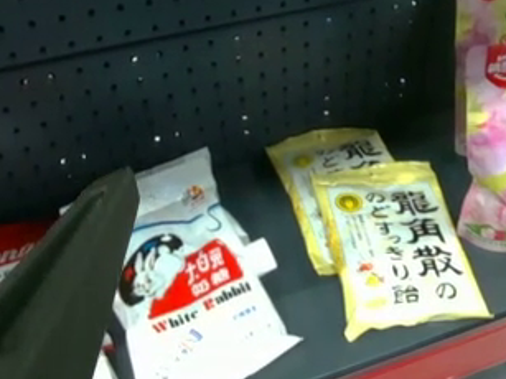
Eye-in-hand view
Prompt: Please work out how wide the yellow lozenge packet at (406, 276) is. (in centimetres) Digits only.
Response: 12.0

